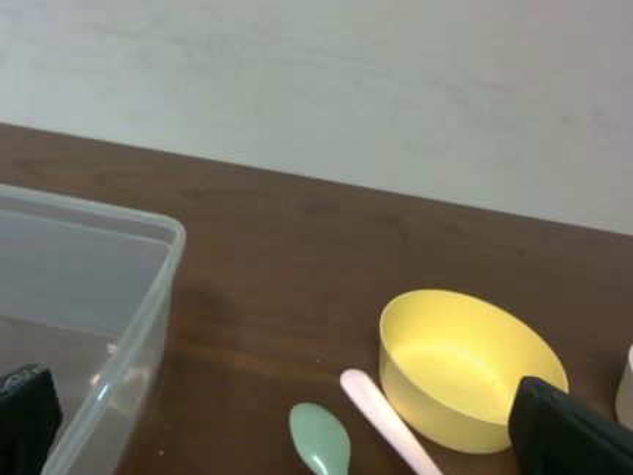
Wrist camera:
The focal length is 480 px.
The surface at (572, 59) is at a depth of 0.538 m.
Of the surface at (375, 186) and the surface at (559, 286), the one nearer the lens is the surface at (559, 286).
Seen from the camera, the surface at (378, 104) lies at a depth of 0.563 m.
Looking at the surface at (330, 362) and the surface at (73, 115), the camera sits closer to the surface at (330, 362).
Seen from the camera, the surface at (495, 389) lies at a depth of 0.347 m.
